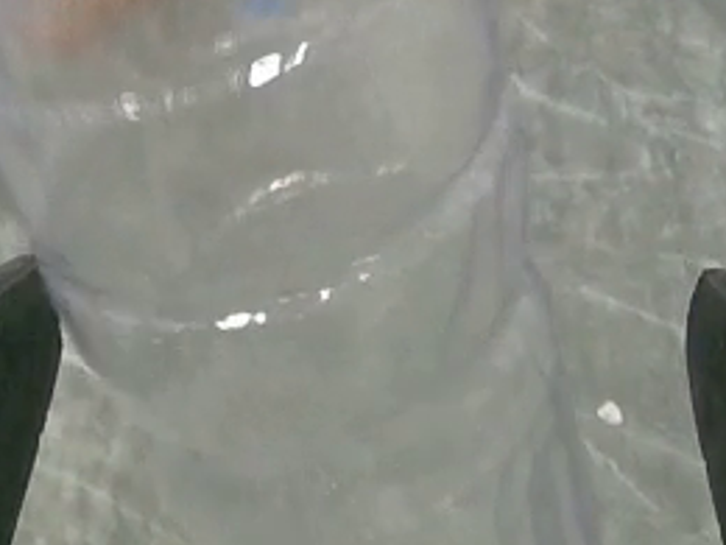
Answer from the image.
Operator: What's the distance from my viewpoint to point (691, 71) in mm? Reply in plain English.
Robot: Roughly 522 mm.
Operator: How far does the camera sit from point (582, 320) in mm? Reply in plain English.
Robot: Its depth is about 455 mm.
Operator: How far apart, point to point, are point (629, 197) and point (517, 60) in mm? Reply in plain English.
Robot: About 99 mm apart.
